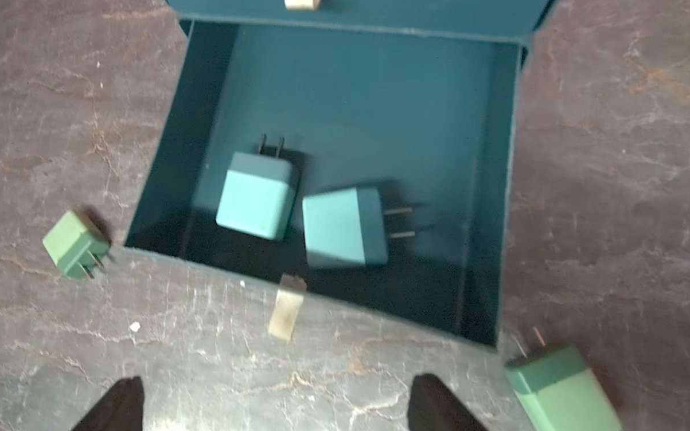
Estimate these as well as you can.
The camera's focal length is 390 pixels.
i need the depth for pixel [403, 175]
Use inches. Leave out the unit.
9.8

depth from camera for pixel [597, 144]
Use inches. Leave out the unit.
12.9

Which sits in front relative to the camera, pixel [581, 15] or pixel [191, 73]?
pixel [191, 73]

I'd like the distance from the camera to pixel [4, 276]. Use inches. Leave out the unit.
13.1

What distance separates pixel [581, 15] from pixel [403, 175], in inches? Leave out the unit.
9.2

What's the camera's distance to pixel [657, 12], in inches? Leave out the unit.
13.8

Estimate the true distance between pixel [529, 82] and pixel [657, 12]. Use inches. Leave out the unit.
4.3

